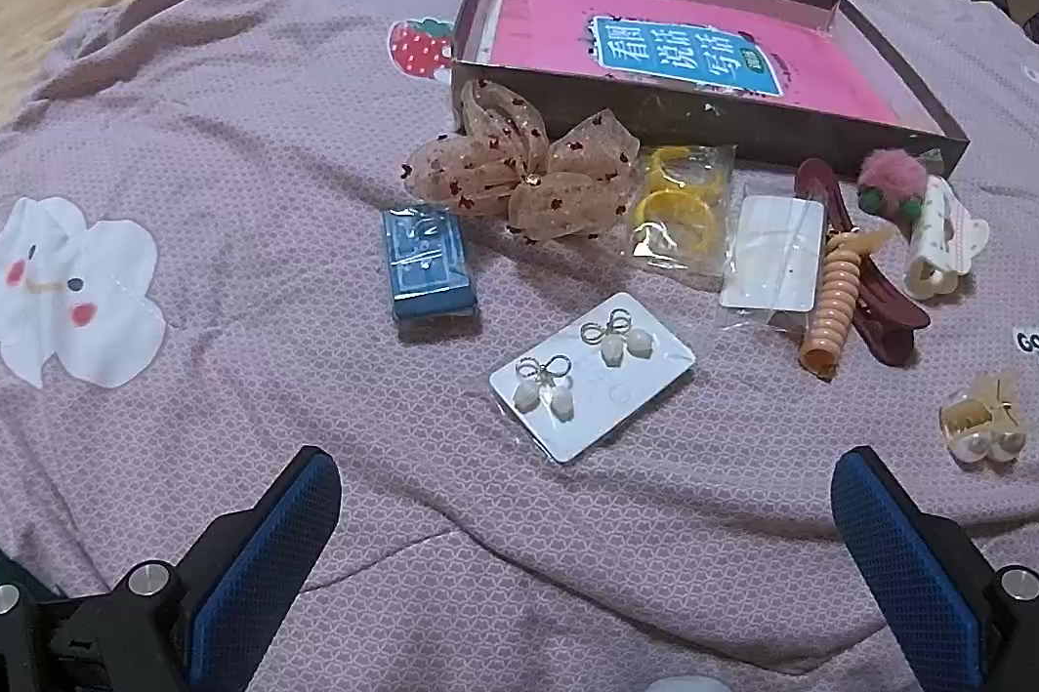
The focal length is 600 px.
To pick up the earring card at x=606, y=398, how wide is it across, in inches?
1.5 inches
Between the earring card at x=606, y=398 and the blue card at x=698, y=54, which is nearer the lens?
the earring card
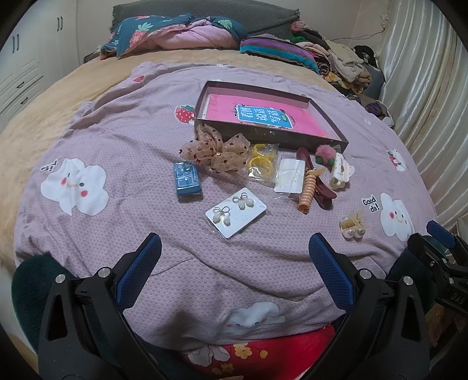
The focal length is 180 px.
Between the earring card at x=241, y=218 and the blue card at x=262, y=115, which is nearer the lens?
the earring card
